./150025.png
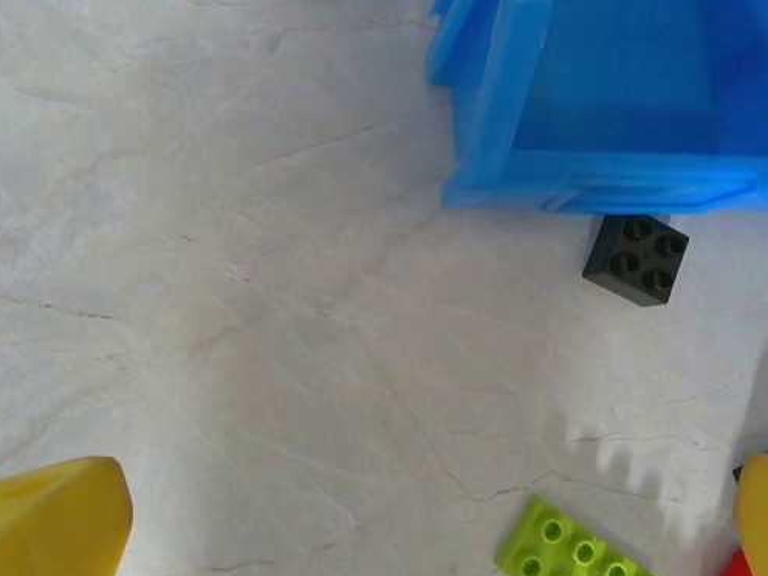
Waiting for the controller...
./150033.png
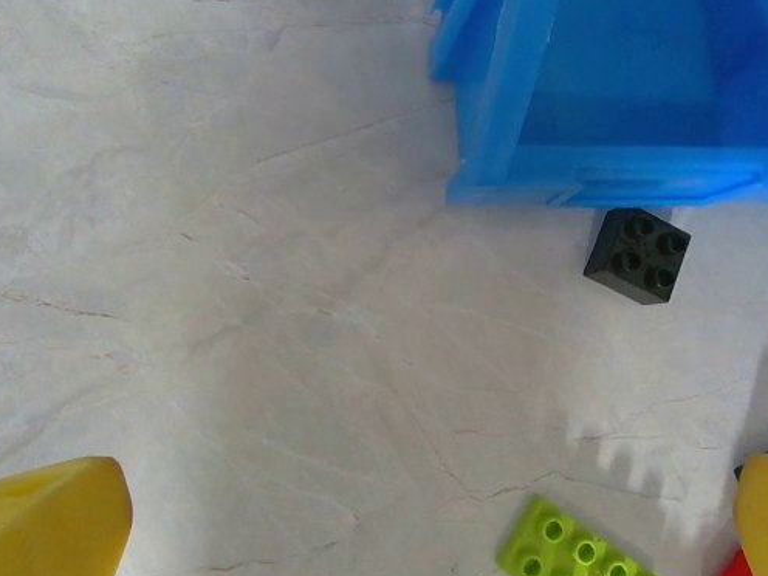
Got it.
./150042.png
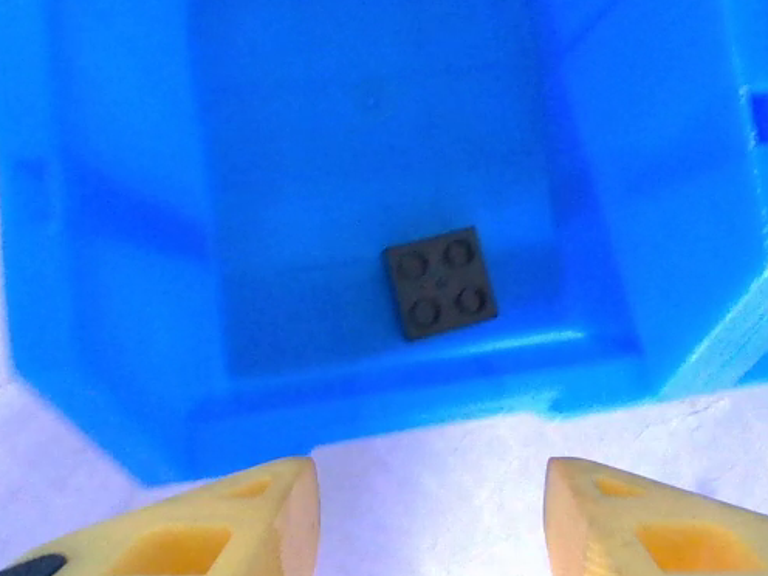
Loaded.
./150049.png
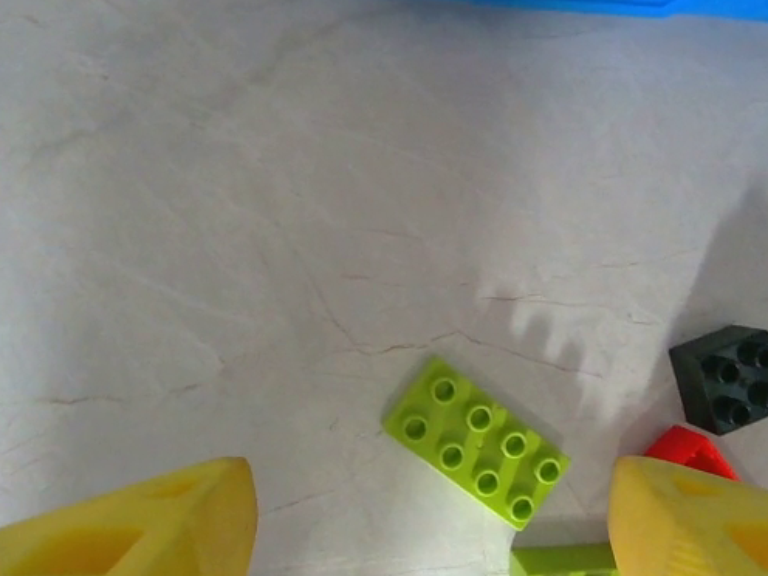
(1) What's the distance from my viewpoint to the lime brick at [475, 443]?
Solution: I'd say 212 millimeters.
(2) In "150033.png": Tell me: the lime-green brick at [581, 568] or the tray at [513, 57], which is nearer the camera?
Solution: The tray is closer.
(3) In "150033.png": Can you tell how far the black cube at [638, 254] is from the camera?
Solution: 248 millimeters.
